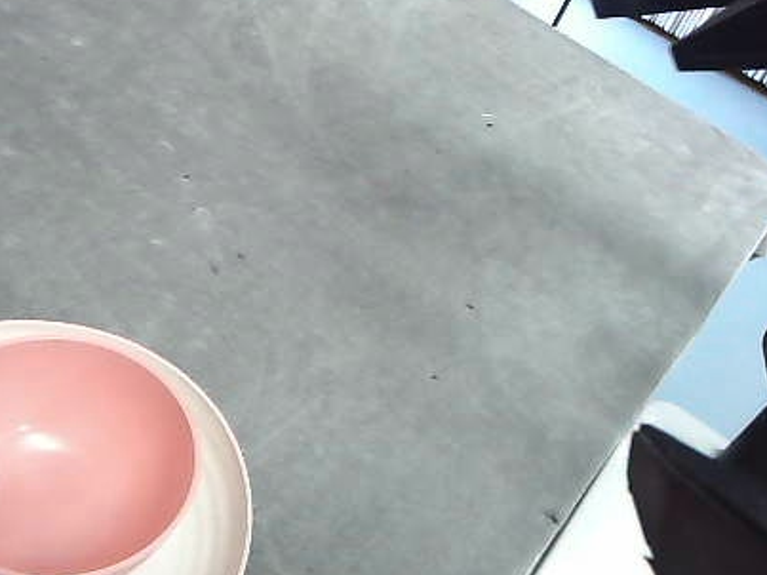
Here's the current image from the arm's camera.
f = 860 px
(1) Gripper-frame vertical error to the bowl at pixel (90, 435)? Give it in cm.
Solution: 16.9 down
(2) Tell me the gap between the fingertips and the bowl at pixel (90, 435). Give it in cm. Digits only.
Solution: 33.7
